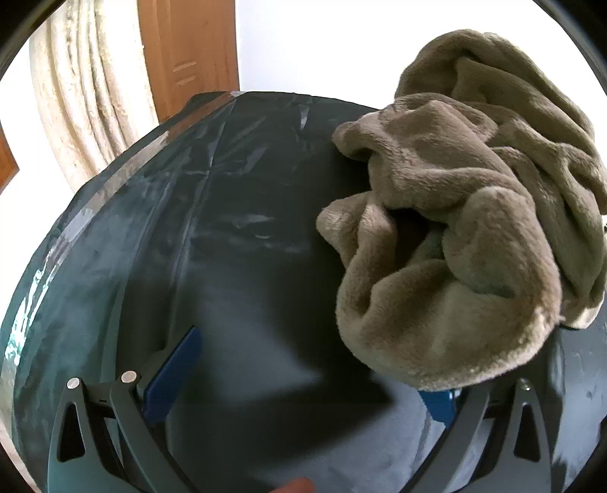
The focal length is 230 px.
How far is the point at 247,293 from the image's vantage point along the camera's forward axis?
0.14m

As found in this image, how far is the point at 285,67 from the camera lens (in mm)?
1149

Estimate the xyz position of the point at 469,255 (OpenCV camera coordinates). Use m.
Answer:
(0.061, -0.001, 0.066)

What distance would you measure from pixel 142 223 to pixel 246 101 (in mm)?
319

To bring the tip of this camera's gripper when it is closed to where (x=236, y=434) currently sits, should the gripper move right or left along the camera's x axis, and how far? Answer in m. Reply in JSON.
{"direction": "left", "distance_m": 0.030}

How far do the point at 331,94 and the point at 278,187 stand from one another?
150.9 centimetres

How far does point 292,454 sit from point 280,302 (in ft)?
0.28

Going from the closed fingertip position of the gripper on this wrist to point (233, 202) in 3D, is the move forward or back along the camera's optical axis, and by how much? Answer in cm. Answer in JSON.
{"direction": "forward", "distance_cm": 5.5}

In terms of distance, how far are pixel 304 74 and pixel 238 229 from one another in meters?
1.56

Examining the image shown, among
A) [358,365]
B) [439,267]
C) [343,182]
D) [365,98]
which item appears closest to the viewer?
[439,267]

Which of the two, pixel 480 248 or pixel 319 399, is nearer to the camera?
pixel 480 248

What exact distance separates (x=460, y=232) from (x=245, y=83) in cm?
179.6

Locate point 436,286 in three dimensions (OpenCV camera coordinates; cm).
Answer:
(5.8, 1.2, 8.3)

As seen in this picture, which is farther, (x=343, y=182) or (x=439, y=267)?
(x=343, y=182)

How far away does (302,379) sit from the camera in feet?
0.35

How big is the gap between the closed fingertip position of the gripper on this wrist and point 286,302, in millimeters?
11

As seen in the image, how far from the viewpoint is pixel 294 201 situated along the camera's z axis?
0.609 ft

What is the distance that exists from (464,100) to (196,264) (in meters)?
0.24

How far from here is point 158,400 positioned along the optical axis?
0.06 metres

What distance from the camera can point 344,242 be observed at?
0.14m

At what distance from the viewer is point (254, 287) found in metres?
0.14

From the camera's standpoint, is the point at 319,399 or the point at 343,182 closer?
the point at 319,399

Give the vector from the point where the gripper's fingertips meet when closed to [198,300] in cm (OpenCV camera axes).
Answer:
(-6.1, -0.8, 0.3)

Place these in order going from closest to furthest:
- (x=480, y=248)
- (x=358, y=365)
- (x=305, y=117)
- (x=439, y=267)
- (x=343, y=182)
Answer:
1. (x=480, y=248)
2. (x=439, y=267)
3. (x=358, y=365)
4. (x=343, y=182)
5. (x=305, y=117)

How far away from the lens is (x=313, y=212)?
177 millimetres

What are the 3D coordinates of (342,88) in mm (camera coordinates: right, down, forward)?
(298, -1111, 1213)

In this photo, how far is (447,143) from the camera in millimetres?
91
